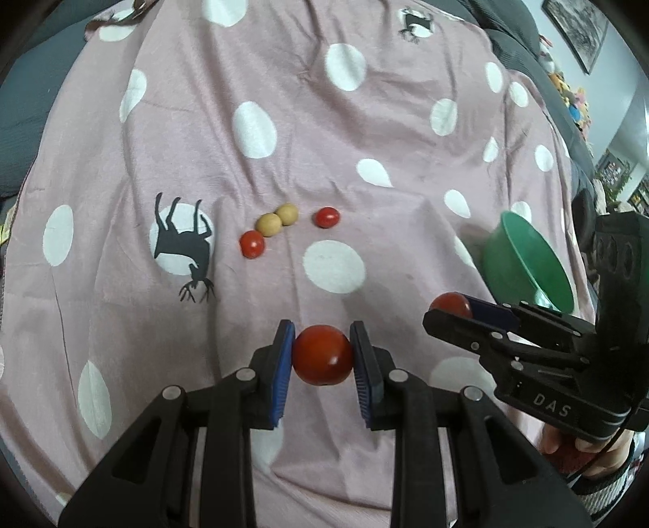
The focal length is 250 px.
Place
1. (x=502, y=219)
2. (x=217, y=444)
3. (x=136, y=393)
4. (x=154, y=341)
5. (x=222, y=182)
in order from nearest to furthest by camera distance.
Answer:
(x=217, y=444)
(x=136, y=393)
(x=154, y=341)
(x=222, y=182)
(x=502, y=219)

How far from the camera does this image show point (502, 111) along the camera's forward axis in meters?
0.394

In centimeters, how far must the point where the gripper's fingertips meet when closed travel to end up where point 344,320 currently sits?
10.3

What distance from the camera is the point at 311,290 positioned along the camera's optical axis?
0.243 metres

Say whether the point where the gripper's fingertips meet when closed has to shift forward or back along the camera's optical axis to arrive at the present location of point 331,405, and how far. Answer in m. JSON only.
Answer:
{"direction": "forward", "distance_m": 0.032}

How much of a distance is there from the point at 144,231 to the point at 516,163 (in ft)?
2.296

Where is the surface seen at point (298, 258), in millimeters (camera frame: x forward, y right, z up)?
(264, -28, 7)

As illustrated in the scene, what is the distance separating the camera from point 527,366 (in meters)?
0.077

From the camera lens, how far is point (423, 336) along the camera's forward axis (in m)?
0.236

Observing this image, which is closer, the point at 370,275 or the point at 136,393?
the point at 136,393

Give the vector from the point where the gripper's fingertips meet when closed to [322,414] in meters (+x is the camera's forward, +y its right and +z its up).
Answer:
(0.024, -0.002, -0.071)

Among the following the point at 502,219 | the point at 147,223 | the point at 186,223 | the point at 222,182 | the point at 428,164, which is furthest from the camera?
the point at 428,164

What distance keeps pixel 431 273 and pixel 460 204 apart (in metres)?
0.245

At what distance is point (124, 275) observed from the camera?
0.171 m

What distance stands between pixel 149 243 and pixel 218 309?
0.328 ft

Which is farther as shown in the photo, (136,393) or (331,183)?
(331,183)

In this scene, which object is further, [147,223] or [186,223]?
[186,223]

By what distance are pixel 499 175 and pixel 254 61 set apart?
0.552 metres

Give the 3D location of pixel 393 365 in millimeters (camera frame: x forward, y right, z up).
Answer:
(87, 26, -38)

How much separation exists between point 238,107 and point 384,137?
8.80 inches

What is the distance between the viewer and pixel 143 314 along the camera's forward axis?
17.0cm

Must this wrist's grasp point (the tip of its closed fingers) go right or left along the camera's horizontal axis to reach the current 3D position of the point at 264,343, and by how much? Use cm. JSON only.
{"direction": "left", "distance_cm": 4.9}

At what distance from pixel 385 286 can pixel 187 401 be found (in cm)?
23.4

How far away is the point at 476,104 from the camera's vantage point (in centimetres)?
33.2

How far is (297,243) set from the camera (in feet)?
0.908

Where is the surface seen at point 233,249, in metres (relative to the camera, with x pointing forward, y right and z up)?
(0.207, -0.080, 0.013)

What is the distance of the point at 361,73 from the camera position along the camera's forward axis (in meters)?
0.265
